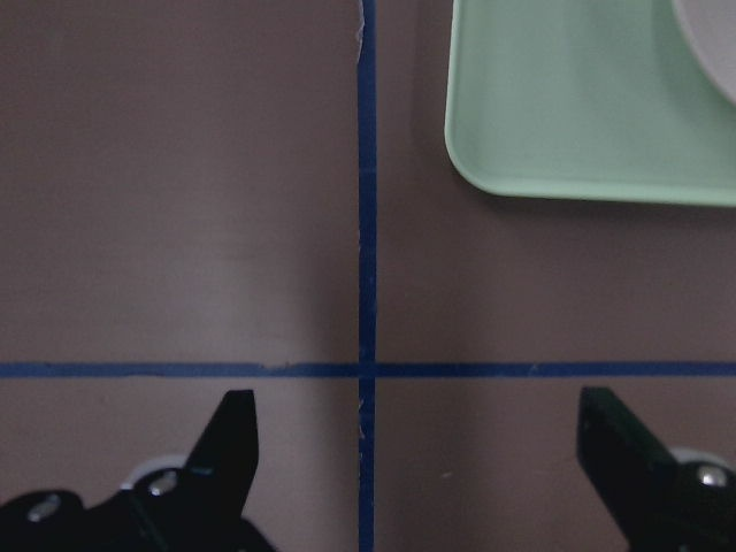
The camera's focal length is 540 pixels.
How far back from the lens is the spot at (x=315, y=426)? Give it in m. It's 0.326 metres away.
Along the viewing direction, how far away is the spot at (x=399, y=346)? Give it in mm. The camera is 314 millimetres from the spot at (x=399, y=346).
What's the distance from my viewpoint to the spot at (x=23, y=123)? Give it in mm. It's roughly 279 millimetres from the lens.
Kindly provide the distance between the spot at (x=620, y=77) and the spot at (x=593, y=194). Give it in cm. 6.0 centimetres or so.
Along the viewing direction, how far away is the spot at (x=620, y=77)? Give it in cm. That's 27.6 centimetres.
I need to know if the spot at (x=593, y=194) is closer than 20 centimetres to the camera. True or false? false
